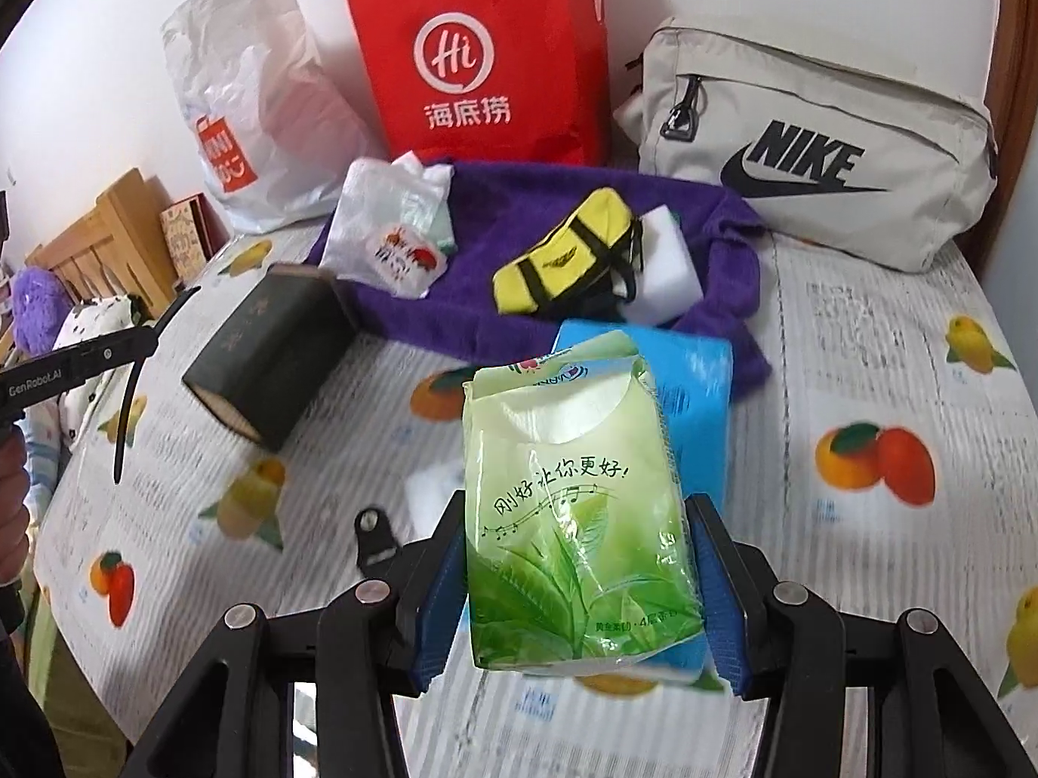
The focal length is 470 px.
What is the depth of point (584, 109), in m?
0.378
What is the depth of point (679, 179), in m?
0.372
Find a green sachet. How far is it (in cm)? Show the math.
Location: (578, 536)
Edge pixels: (465, 526), (680, 489)
Apparent size = sqrt((680 - 465)**2 + (526 - 489)**2) = 218 px
Physical size ~ 4.9 cm
Distance from the camera = focal length * physical size / apparent size = 470 * 4.9 / 218 = 10.6 cm
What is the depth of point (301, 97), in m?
0.354
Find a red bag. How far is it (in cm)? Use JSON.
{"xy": [482, 35], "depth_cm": 32.1}
